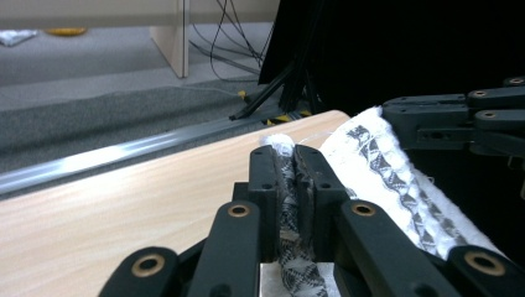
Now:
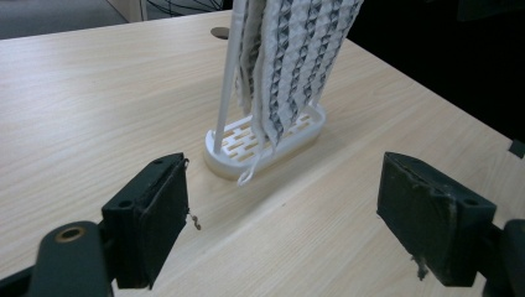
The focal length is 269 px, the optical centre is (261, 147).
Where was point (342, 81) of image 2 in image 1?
hidden
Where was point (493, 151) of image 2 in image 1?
out of view
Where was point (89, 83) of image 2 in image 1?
[101, 281]
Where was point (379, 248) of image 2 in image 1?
out of view
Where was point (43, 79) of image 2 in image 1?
[47, 277]
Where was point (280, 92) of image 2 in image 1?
out of view
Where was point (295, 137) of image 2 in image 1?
out of view
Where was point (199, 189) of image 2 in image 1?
out of view
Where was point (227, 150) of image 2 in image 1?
out of view
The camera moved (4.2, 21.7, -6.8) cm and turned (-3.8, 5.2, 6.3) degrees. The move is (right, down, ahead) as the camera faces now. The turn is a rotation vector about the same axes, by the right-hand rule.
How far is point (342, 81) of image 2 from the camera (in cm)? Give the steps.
In image 1: hidden, so can't triangulate
Estimated depth ≈ 45.8 cm
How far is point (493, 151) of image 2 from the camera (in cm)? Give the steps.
In image 1: out of view, so can't triangulate
Estimated depth ≈ 41.0 cm
